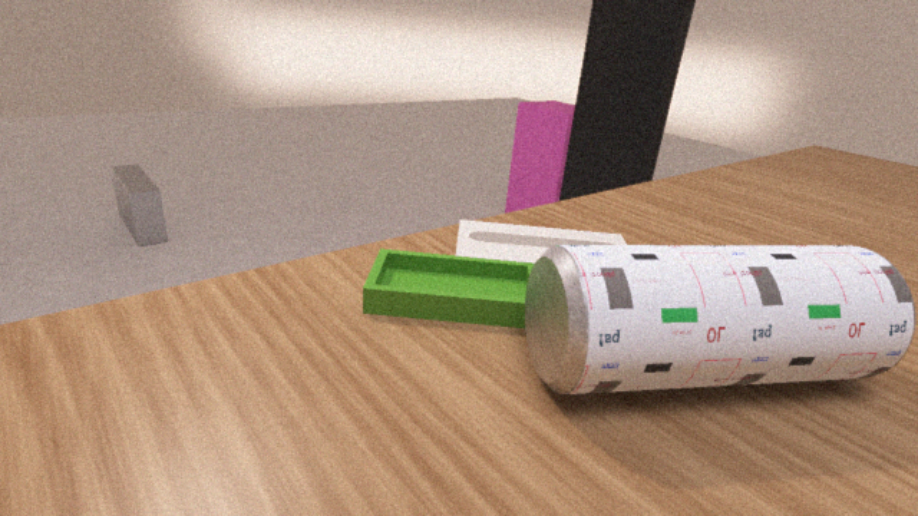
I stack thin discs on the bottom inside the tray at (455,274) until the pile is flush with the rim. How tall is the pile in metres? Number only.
0.008

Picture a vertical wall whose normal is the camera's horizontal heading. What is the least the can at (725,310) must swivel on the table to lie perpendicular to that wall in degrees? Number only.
78

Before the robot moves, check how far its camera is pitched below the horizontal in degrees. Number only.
25

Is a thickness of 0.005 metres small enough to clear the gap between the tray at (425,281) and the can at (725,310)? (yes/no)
yes

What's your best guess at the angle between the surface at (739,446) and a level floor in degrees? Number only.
0

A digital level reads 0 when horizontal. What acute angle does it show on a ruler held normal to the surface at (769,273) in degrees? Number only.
65

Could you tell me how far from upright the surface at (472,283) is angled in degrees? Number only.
89

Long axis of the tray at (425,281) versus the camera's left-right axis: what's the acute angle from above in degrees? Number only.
3

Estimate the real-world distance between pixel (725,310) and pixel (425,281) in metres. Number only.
0.133

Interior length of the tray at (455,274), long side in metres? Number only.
0.070

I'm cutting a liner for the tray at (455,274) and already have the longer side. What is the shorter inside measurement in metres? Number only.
0.034

